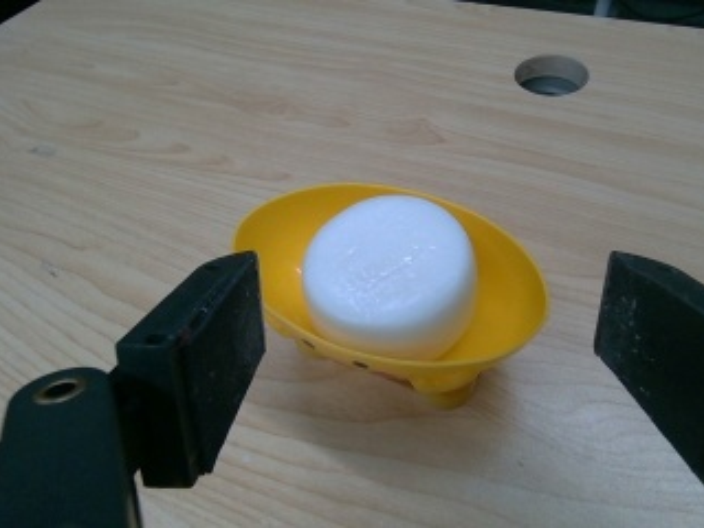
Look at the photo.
Estimate depth: pixel (x=104, y=229).
a: 12 inches
b: 6 inches
c: 3 inches
a
Which is closest to the camera between the yellow dish at (x=509, y=289) and the wooden table at (x=91, y=133)?
a: the wooden table
b: the yellow dish
b
The white soap bar at (x=390, y=273) or pixel (x=544, y=86), farther from camera?
a: pixel (x=544, y=86)
b: the white soap bar at (x=390, y=273)
a
Please give distance of the white soap bar at (x=390, y=273) from the yellow dish at (x=509, y=289).
a: 3 inches
b: 2 inches
b
hey which is further back, pixel (x=700, y=399) or pixel (x=513, y=128)
a: pixel (x=513, y=128)
b: pixel (x=700, y=399)
a
